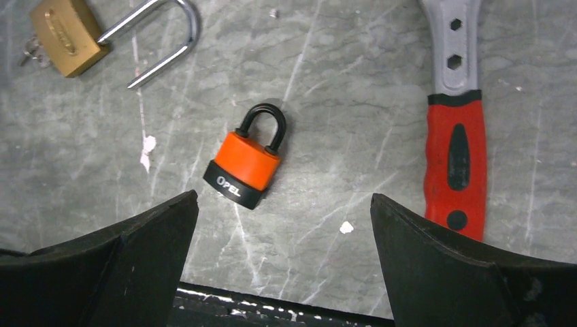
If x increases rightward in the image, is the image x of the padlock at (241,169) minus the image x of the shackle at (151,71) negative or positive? positive
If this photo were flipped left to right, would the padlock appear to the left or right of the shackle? left
